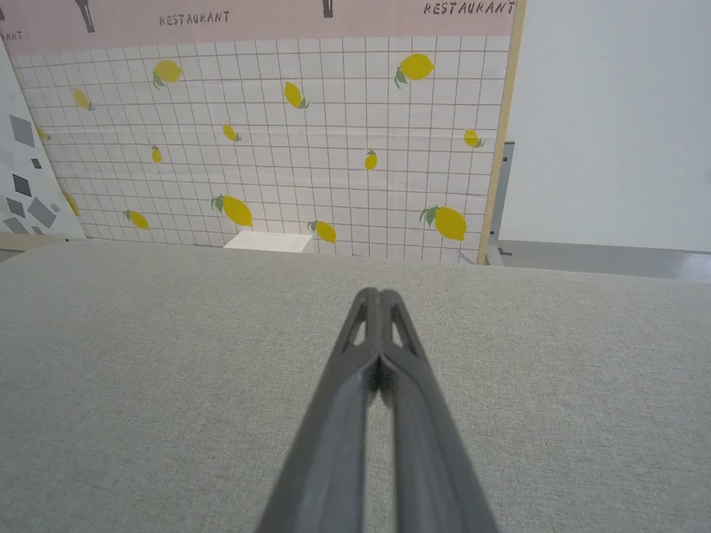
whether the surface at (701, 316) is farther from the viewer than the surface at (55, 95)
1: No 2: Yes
1
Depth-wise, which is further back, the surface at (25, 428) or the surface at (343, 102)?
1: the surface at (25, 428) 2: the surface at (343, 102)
2
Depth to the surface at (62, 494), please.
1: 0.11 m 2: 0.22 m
2
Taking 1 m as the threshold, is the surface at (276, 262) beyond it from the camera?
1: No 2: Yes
1
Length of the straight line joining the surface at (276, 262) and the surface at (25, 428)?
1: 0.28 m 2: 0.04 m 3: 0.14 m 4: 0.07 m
1
